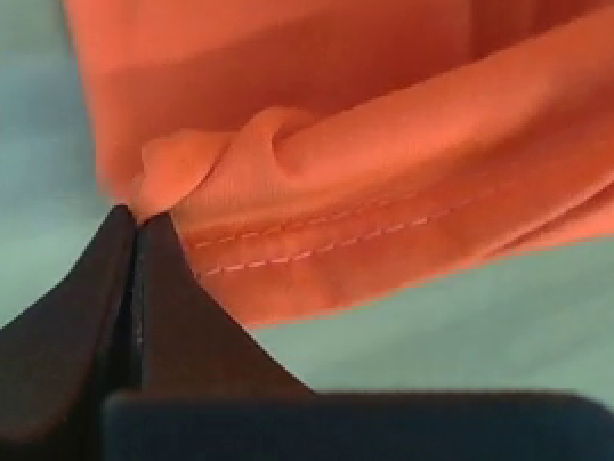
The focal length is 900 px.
the point at (590, 170) observed depth (mm): 175
the point at (60, 268) distance to camera (mm): 225
closest to lens, the point at (106, 231) or the point at (297, 277): point at (106, 231)
the point at (364, 286) z distance from camera (mm): 177
range the point at (364, 286) to the point at (106, 231) (mm): 64
the point at (163, 213) range from camera (mm): 140
